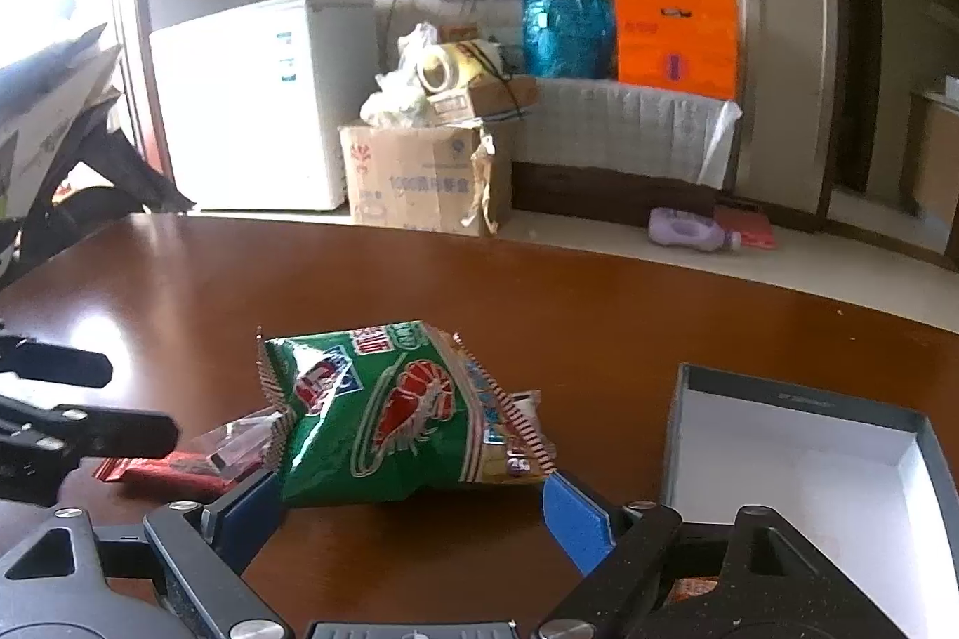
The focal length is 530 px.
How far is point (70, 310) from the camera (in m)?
0.465
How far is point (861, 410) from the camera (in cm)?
21.5
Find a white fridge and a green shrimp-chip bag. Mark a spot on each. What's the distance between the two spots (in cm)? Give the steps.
White fridge: pixel (256, 85), depth ~ 177.1 cm
Green shrimp-chip bag: pixel (393, 411), depth ~ 22.0 cm
Offset across the image ~ 120.6 cm
Depth offset = 177.1 - 22.0 = 155.1 cm
Straight-line distance = sqrt(offset across the image**2 + depth offset**2) = sqrt(120.6**2 + 155.1**2) = 196.5 cm
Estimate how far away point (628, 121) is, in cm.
152.6
